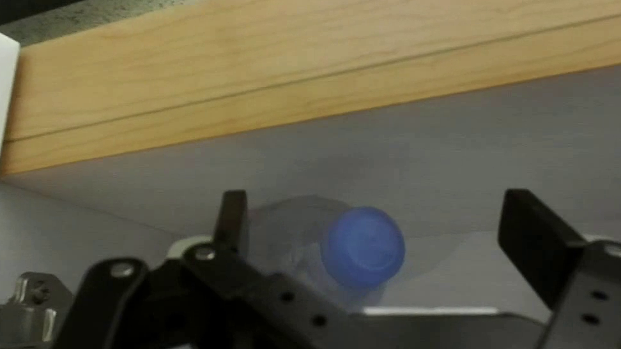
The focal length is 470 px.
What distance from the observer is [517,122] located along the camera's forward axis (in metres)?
0.18

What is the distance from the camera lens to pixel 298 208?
0.937 ft

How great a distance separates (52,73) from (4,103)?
2.5cm

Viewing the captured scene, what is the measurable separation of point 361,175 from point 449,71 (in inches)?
3.30

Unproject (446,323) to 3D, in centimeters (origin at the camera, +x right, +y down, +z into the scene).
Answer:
(2.7, 3.0, 9.5)

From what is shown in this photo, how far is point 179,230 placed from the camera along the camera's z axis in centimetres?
34.0

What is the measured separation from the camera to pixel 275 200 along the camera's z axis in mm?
269

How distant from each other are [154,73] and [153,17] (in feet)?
0.10

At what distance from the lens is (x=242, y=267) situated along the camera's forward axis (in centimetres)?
11.0

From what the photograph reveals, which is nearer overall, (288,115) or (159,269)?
(159,269)

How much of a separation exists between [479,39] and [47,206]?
0.723ft

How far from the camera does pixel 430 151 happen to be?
0.681 feet

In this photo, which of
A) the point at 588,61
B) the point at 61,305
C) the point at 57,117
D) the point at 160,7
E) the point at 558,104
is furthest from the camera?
the point at 160,7

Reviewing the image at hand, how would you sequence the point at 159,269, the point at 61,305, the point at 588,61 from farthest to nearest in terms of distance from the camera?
the point at 61,305
the point at 588,61
the point at 159,269

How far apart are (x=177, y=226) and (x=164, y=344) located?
0.22 meters

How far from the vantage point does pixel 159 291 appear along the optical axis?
0.11 m

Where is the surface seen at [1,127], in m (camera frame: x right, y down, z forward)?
(-0.142, -0.021, 0.208)

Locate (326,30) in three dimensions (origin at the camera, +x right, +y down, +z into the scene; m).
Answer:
(0.006, -0.056, 0.180)

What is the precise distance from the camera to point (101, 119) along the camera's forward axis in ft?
0.66

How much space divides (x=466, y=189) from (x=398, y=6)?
0.13 metres

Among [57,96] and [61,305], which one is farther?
[61,305]

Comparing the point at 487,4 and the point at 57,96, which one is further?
the point at 57,96

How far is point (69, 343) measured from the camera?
8.4cm
